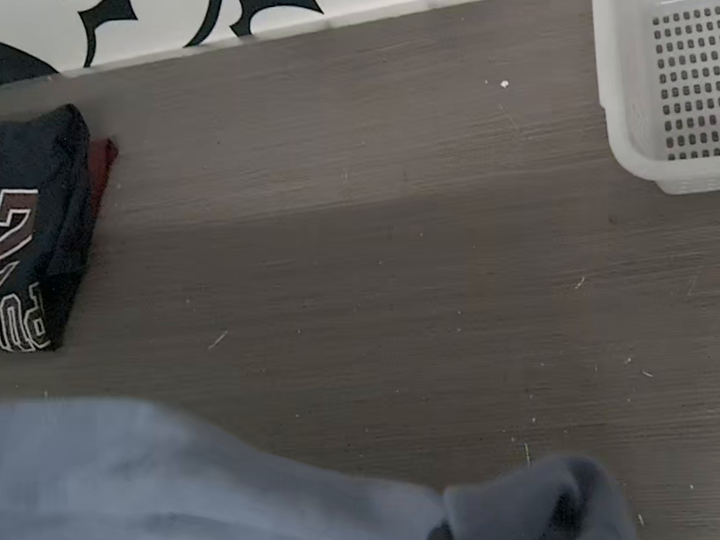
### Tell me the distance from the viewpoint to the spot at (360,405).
about 21.1 in

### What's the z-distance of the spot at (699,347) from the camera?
about 16.1 in

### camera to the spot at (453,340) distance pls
about 20.2 in

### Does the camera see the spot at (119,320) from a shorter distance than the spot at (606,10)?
no

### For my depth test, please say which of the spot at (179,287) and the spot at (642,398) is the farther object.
the spot at (179,287)

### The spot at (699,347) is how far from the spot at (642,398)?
about 2.3 in

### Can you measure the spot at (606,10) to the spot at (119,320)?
about 21.8 in

